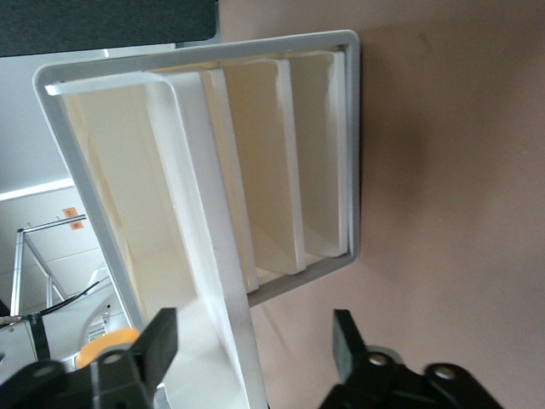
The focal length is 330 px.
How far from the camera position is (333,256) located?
44.2cm

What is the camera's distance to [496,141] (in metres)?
0.244

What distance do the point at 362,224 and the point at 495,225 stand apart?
0.174m

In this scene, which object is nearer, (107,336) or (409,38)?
(107,336)

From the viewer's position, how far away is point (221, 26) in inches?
26.43

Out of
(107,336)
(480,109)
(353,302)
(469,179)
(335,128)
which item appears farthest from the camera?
(353,302)

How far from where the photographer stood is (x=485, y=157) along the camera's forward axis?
25.5 cm

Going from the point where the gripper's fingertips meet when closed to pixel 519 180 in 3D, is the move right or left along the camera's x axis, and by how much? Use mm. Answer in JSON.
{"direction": "right", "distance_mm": 187}

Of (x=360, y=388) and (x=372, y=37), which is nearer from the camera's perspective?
(x=360, y=388)

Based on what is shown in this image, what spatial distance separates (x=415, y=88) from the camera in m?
0.295

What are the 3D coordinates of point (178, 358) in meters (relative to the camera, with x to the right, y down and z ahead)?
(-0.102, 0.159, 0.347)

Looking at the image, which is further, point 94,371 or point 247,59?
point 247,59

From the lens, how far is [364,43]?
33.6 cm

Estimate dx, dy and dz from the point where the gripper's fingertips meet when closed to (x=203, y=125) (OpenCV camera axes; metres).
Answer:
(-0.032, -0.111, 0.031)

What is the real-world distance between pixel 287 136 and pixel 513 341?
27.2 cm

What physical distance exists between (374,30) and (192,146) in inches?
9.31

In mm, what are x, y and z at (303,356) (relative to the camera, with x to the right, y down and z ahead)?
(66, 344, 762)

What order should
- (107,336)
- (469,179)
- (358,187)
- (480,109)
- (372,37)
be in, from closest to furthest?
(107,336)
(480,109)
(469,179)
(372,37)
(358,187)

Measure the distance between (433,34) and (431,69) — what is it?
2.6cm

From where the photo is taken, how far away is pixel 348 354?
12.4 centimetres

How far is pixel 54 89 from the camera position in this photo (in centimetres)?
23.0

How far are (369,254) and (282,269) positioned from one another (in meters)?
0.114

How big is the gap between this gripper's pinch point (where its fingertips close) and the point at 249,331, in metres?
0.095

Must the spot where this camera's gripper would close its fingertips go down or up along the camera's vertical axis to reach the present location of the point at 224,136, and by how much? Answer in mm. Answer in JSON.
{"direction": "up", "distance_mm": 129}

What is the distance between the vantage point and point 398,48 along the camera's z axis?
0.987ft

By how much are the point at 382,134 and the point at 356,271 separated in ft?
0.663

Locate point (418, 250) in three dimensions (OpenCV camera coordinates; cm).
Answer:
(15.0, 4.4, 34.5)
